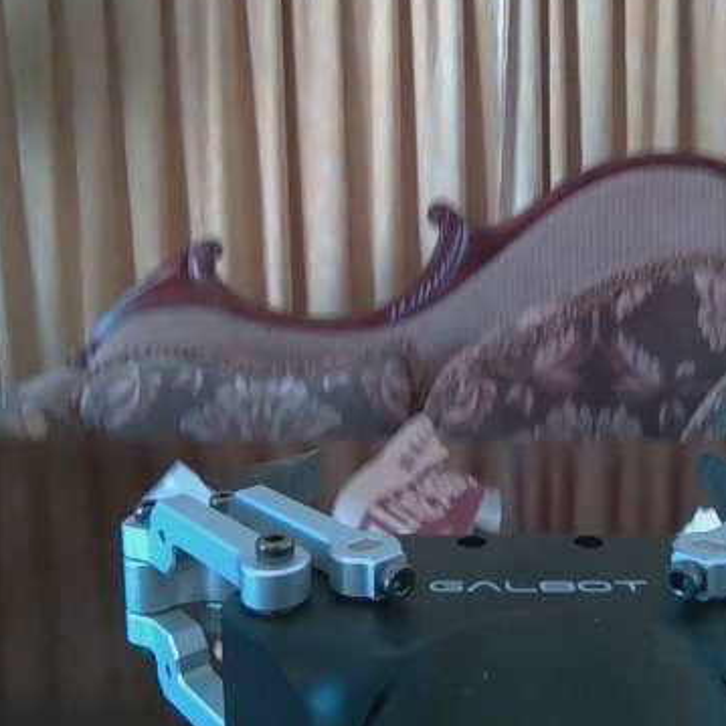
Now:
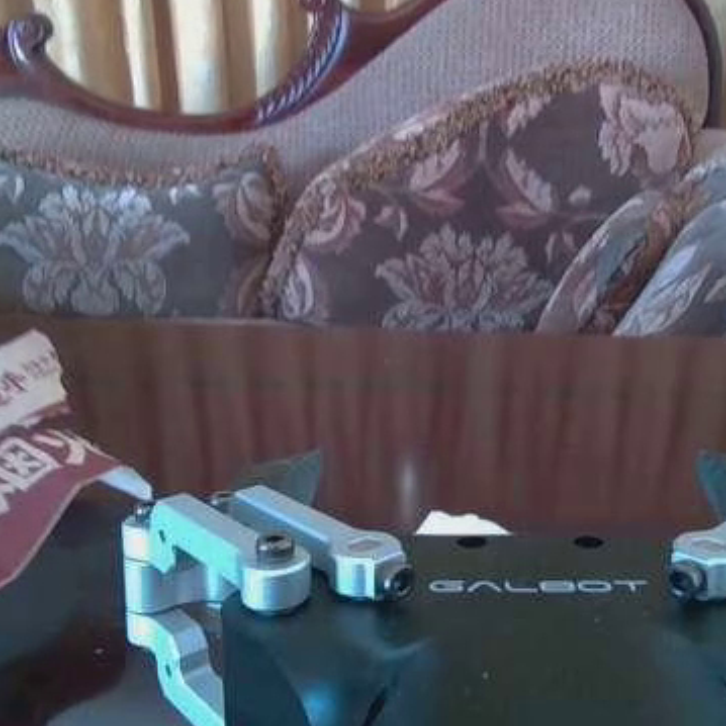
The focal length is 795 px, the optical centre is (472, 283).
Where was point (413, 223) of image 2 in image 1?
[539, 400]
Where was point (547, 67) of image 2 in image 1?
[646, 261]
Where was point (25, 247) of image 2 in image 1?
[202, 430]
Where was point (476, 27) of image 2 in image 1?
[579, 231]
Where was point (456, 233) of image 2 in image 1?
[576, 408]
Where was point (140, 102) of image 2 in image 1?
[275, 309]
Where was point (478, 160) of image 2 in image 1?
[592, 343]
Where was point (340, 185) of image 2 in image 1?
[473, 368]
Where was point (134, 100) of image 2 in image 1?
[270, 308]
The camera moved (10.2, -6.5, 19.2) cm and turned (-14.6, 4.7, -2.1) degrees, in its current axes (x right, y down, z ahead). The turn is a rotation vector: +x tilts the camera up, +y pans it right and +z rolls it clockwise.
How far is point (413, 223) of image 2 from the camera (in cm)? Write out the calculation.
Match in image 1: (539, 400)
Lens distortion: small
Without the rotation = (539, 400) rotated by (14.6, -4.7, 2.1) degrees = (473, 197)
Parallax in x = 473 − 413 = 60 px
Pixels from centre = 473 − 472 = 1 px
Depth = (focal length × move right − pixels from centre × move ahead) ÷ parallax = (795 × 10.2 − 1 × 19.2) ÷ 60 = (8109 − 19.2) ÷ 60 = 8089.8 ÷ 60 = 134.8 cm
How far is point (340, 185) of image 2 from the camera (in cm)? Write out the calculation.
Match in image 1: (473, 368)
Lens distortion: small
Without the rotation = (473, 368) rotated by (14.6, -4.7, 2.1) degrees = (408, 163)
Parallax in x = 408 − 340 = 68 px
Pixels from centre = 408 − 472 = -64 px
Depth = (focal length × move right − pixels from centre × move ahead) ÷ parallax = (795 × 10.2 − (-64) × 19.2) ÷ 68 = (8109 − (-1228.8)) ÷ 68 = 9337.8 ÷ 68 = 137.3 cm
